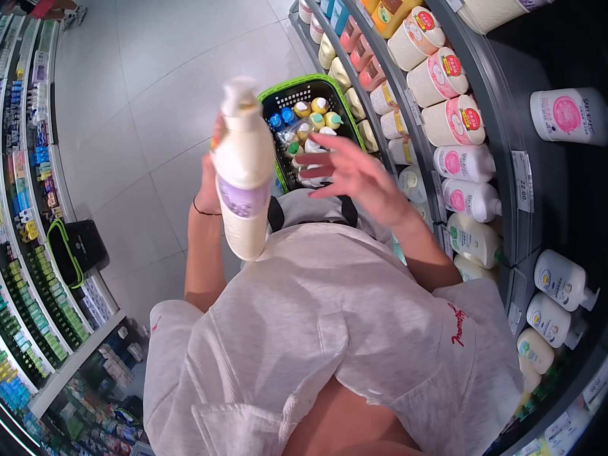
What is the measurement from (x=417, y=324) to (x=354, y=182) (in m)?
0.154

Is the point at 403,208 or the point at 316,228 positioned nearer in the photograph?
the point at 403,208

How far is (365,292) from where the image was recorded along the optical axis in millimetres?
239

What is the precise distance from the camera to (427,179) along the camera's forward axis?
1.963 feet

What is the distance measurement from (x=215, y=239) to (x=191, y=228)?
44 millimetres

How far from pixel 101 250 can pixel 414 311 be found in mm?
2193

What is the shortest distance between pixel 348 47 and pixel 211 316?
970 mm

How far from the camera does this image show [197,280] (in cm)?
34.2

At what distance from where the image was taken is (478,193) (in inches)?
16.85

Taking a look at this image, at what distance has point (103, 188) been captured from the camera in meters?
1.340

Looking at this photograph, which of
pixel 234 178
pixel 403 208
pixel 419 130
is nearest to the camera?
pixel 234 178

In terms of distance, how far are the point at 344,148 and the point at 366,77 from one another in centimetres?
68.2

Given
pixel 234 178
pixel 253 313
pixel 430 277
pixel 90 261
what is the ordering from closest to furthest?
1. pixel 234 178
2. pixel 253 313
3. pixel 430 277
4. pixel 90 261

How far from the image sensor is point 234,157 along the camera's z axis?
189mm

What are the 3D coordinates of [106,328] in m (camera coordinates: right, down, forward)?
(-1.693, 0.886, 1.337)

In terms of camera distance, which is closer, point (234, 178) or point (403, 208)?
point (234, 178)

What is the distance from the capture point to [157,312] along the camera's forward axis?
28.2 cm

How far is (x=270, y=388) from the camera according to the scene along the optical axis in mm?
166

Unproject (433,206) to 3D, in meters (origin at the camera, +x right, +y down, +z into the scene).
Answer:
(0.384, -0.062, 0.614)

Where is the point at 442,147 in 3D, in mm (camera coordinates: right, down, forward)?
(378, -214, 525)

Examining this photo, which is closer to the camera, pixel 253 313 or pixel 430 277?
pixel 253 313

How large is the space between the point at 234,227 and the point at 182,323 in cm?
14.6

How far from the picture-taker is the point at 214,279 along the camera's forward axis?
0.355m
